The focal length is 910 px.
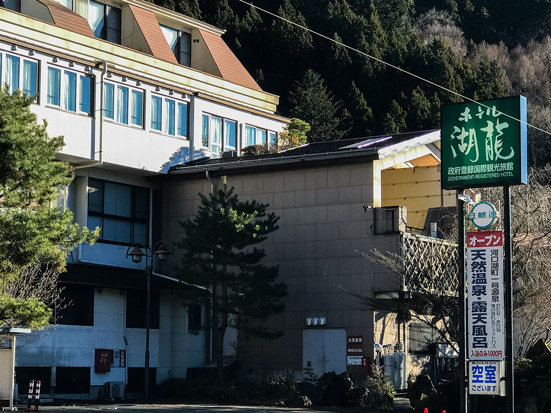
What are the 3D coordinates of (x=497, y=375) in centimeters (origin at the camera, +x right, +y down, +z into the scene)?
(430, 329, 1763)

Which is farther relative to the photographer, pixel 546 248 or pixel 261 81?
pixel 261 81

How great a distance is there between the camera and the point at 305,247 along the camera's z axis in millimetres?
32456

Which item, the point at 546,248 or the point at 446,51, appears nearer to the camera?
the point at 546,248

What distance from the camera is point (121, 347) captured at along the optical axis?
3375 centimetres

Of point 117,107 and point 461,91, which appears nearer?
point 117,107

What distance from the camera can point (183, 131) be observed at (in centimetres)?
3643

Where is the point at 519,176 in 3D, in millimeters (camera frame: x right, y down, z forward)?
(4798, -595, 17916)

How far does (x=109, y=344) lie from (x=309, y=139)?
3286 centimetres

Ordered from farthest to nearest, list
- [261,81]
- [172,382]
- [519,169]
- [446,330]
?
[261,81] > [172,382] > [446,330] > [519,169]

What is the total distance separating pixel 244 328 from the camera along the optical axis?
99.4 ft

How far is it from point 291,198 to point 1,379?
41.1 ft

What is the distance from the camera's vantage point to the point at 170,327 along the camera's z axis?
117ft

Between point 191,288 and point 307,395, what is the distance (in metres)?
6.71

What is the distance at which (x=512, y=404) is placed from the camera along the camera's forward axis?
17.6 meters

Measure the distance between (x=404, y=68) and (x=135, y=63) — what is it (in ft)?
130

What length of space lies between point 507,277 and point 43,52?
64.6 feet

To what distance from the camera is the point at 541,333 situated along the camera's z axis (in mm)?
28071

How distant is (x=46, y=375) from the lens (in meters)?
30.9

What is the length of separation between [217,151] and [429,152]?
8.76 metres

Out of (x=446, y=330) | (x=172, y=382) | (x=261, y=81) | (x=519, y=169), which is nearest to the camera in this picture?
(x=519, y=169)

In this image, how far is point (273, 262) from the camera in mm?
33124

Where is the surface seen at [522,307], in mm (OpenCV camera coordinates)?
(7336, 2992, 27036)
